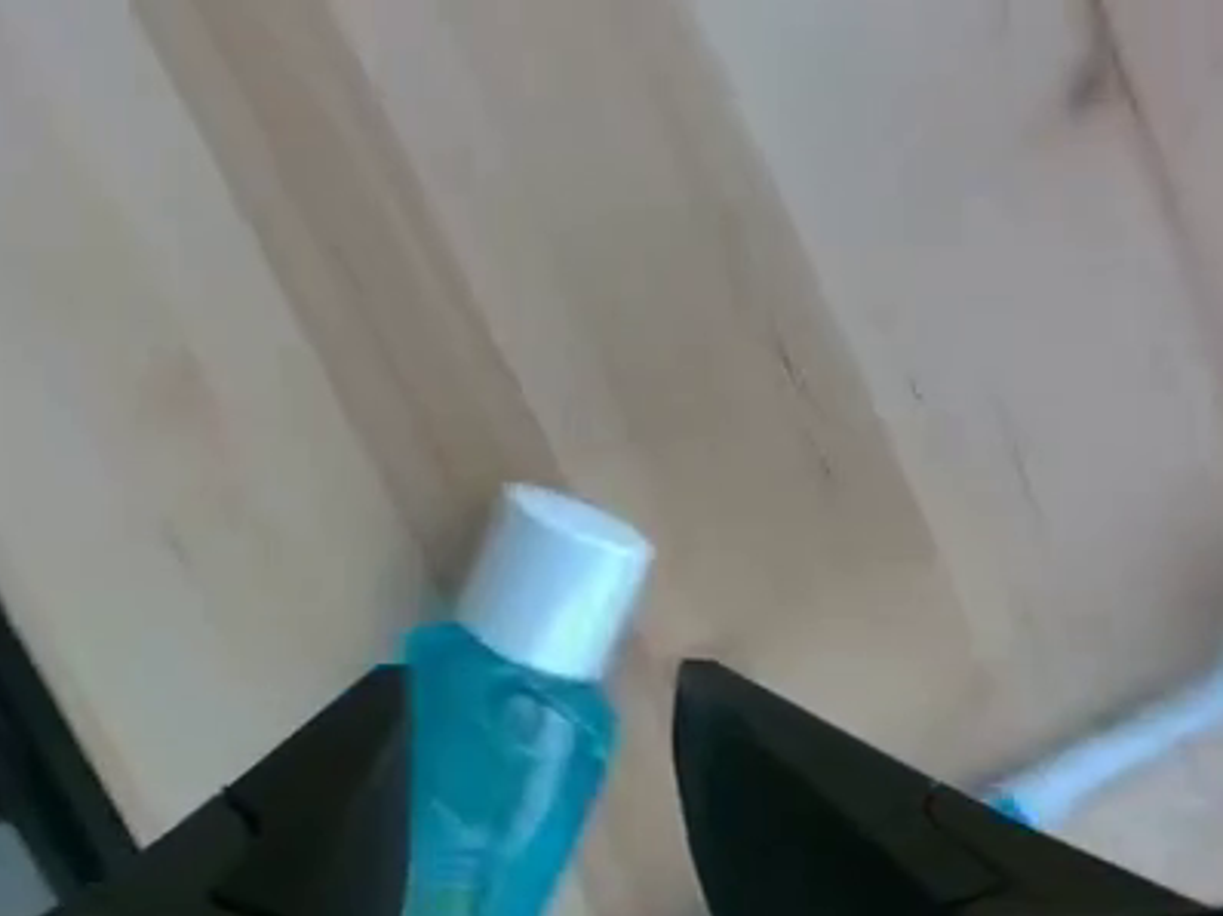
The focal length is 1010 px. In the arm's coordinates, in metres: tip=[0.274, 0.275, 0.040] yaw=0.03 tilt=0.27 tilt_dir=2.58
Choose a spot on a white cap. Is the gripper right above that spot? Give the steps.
White cap: at (551, 588)
Where the gripper would land: (589, 649)
Error right in the picture ≈ -0.006 m
Error up in the picture ≈ 0.008 m
Picture right, in the arm's axes = (cos(yaw), sin(yaw)) = (cos(0.03), sin(0.03)) = (1.000, 0.030)
Picture up, in the arm's axes = (-sin(yaw), cos(yaw)) = (-0.030, 1.000)
Move = error right × picture right + error up × picture up = -0.006 × (1.000, 0.030) + 0.008 × (-0.030, 1.000) = (-0.006, 0.008) m
New position = tip + move = (0.274, 0.275) + (-0.006, 0.008) = (0.268, 0.283) m
Distance to move = √((-0.006)² + 0.008²) = 0.010 m
Lined up (within 0.02 m)? 0.010 < 0.02, so yes
